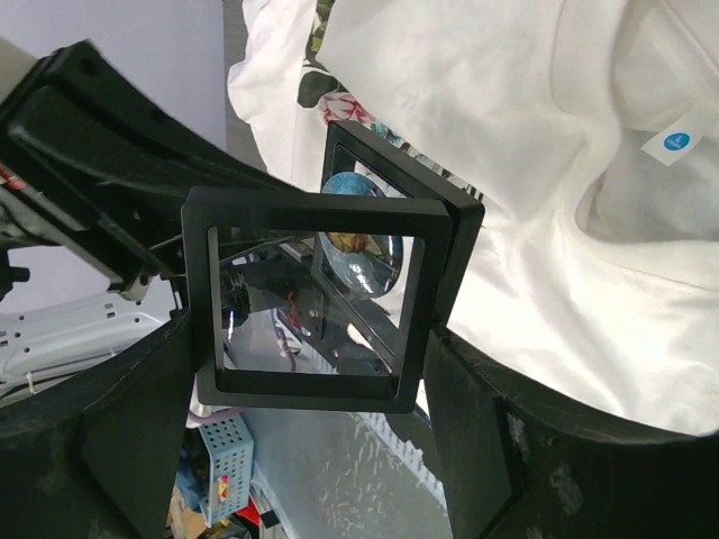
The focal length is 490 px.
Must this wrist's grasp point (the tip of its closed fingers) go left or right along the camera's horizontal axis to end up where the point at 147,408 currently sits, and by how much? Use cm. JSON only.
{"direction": "left", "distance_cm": 2.6}

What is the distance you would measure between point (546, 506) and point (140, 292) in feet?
0.693

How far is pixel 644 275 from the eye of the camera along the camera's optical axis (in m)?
0.243

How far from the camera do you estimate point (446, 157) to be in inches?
9.96

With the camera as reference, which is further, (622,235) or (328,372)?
(622,235)

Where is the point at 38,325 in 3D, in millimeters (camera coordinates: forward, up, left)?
(471, -57, 330)

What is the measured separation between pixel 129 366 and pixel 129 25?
715mm

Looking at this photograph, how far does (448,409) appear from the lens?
10.9cm

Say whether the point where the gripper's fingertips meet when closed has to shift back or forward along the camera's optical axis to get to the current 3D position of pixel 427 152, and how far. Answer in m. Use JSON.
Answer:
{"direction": "forward", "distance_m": 0.105}

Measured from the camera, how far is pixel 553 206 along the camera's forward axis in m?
0.263

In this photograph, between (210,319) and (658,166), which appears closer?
(210,319)

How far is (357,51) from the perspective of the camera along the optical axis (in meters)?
0.234

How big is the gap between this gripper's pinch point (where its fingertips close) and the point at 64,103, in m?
0.129

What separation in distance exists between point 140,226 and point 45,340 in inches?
13.68

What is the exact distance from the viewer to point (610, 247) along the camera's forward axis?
0.233 meters

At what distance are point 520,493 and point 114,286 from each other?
21.0 cm

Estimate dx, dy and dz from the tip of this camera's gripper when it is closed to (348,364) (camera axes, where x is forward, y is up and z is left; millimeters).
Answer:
(1, -12, -12)

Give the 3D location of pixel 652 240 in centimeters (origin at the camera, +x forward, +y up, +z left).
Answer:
(23.5, 1.3, -13.5)

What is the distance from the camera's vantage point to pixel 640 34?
7.52 inches

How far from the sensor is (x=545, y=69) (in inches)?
8.07

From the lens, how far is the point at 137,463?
86 mm

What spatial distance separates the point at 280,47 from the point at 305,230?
1.407 feet

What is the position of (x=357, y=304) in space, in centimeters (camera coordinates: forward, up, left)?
(14.2, -1.0, 0.1)

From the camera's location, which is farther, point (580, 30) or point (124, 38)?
point (124, 38)

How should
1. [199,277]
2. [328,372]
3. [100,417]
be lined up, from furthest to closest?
1. [328,372]
2. [199,277]
3. [100,417]

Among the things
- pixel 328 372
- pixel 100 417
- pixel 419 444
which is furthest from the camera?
pixel 419 444

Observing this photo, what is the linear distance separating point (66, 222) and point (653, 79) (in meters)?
0.240
